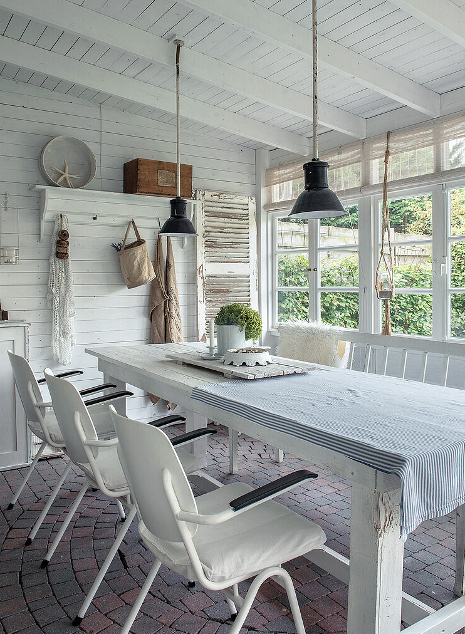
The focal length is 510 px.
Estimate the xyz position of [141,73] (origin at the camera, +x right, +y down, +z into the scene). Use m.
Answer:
(-0.68, -1.83, 3.79)

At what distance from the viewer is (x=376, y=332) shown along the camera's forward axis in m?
4.21

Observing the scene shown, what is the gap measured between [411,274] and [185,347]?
1.80 metres

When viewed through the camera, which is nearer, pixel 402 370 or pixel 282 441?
pixel 282 441

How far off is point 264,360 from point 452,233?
1.87 m

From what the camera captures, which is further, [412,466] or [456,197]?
[456,197]

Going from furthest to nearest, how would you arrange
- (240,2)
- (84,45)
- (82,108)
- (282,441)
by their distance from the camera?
(82,108), (84,45), (240,2), (282,441)

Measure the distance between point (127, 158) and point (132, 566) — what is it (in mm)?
3350

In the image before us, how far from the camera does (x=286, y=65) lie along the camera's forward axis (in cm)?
353

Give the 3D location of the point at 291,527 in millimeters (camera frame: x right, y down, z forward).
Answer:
(194, 691, 1676)

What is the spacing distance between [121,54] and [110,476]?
289cm

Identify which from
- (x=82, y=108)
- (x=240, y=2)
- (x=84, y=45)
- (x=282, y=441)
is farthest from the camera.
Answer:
(x=82, y=108)

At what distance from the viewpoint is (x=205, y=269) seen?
4901 millimetres

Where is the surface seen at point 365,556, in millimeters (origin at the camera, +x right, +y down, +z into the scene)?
(378, 682, 1459)

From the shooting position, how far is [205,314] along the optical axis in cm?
489

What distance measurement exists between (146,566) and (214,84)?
305 cm

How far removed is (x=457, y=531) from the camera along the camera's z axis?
2.04m

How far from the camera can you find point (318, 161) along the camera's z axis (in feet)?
7.65

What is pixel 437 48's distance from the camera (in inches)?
121

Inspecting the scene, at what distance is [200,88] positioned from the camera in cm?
401

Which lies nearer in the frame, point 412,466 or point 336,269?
point 412,466

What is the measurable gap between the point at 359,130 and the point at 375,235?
875 millimetres

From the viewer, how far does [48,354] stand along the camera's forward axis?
4.13 metres
